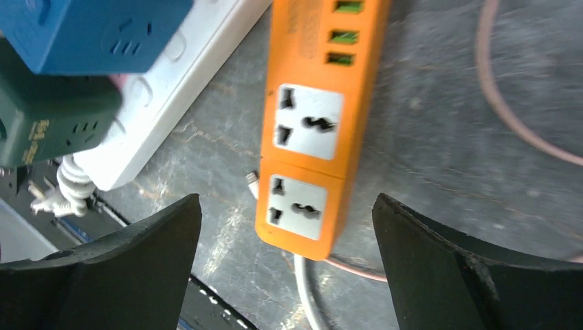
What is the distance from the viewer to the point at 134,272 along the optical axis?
8.5 centimetres

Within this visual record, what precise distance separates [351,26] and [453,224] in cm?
12.0

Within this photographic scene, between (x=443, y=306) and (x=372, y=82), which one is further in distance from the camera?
(x=372, y=82)

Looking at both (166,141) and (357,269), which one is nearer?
(357,269)

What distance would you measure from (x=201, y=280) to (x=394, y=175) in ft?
0.655

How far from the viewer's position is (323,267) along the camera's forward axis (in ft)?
0.695

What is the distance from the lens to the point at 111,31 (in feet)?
0.439

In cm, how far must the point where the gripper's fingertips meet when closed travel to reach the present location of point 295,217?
2.5

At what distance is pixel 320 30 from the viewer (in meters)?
0.134

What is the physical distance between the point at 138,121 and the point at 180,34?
0.069 meters

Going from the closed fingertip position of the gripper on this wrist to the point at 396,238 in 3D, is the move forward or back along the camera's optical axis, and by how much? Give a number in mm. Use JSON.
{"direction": "back", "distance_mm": 33}

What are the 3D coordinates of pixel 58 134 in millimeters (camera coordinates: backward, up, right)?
(-175, 19, -137)

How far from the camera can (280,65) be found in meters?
0.147

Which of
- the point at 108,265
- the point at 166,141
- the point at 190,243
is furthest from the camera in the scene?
the point at 166,141

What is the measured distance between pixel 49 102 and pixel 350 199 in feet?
0.586

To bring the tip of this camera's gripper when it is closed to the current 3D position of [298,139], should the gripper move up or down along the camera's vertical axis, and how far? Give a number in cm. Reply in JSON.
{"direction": "up", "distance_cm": 3.0}

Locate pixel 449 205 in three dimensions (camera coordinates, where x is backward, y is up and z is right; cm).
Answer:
(-16.5, -2.2, 8.9)

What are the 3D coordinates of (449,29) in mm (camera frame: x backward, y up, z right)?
(-140, 65, 76)

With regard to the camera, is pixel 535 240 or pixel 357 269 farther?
pixel 357 269

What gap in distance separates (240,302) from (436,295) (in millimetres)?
208

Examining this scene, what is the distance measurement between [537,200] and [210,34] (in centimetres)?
18.7

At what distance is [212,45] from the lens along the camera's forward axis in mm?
162

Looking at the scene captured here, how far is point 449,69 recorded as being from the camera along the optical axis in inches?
5.70

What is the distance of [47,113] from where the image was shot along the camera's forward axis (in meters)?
0.157

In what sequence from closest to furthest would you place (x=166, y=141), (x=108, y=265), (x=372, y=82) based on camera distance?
(x=108, y=265) → (x=372, y=82) → (x=166, y=141)

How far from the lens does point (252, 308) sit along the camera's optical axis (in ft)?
0.835

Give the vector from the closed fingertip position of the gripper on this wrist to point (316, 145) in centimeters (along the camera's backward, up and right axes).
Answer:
(-0.2, 2.7, 1.5)
